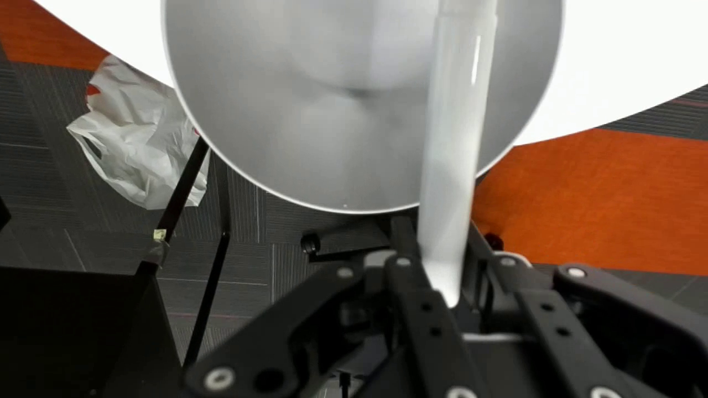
I need the actual distance from the marker at <456, 127> to point <654, 120>, not the on-screen one. [mm] Leave out the unit. 1387
What's the z-distance of the marker at <456, 127> from the camera, in mm? Leave out the unit. 131
Which is nearest the camera out of point <63, 126> and point <311, 41>? point <311, 41>
Which is farther away in this picture, point <121, 143> or point <664, 232>? point <664, 232>
How far from the camera would you say point <530, 229> is, in mm? Leave out the unit. 1511
What distance separates point <654, 120> from the camera, in mm? Leave out the unit. 1206
Let me know whether point <149, 64> is farther from the camera than 200 mm. yes
